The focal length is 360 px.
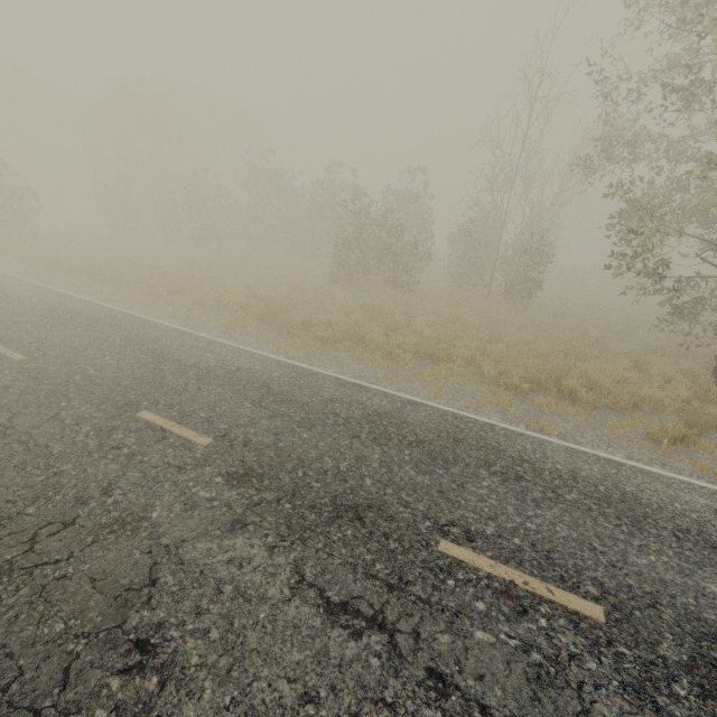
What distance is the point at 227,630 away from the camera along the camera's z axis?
3045mm

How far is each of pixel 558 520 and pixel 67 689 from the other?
5.14 metres

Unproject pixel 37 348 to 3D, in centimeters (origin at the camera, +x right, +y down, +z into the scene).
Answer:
(-685, -20, 766)

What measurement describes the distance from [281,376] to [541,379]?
671 cm

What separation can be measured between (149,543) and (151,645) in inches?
40.6

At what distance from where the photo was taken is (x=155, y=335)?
9.34 meters

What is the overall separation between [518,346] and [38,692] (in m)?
12.7

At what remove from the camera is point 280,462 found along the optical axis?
5.09 metres

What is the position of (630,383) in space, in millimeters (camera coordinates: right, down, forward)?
(7892, 732, 10414)

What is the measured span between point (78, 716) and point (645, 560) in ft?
18.3

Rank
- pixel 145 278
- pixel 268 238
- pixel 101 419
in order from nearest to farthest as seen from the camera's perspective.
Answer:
1. pixel 101 419
2. pixel 145 278
3. pixel 268 238

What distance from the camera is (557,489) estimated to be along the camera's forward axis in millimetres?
5281

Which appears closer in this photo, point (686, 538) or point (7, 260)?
point (686, 538)

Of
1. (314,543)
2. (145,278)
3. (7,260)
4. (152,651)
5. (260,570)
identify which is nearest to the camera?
(152,651)

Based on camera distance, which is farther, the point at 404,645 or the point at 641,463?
the point at 641,463

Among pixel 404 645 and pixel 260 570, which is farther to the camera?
pixel 260 570

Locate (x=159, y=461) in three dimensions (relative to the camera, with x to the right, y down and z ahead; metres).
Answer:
(-2.69, 1.39, 4.85)

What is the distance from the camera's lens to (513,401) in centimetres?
831

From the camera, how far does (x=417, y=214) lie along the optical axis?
24.3 m

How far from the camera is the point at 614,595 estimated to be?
3.72m

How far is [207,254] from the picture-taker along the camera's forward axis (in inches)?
931

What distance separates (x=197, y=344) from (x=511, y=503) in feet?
25.8

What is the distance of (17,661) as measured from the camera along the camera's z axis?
272cm
